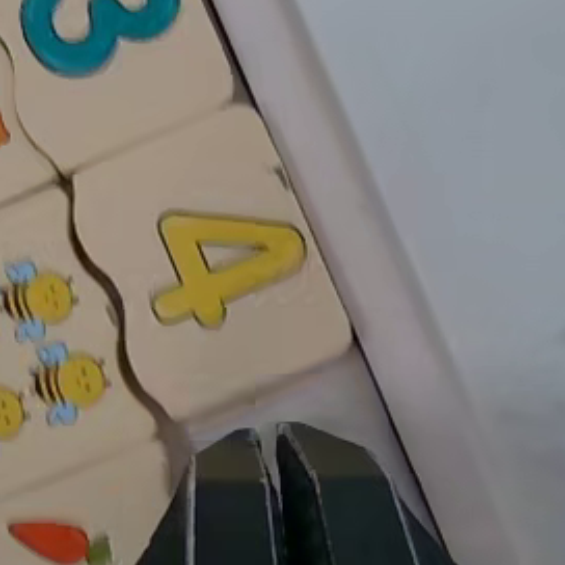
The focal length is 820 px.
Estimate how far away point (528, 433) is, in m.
0.11
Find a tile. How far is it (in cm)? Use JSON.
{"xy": [192, 221], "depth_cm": 10.9}
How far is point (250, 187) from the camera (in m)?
0.11
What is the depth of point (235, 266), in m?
0.11
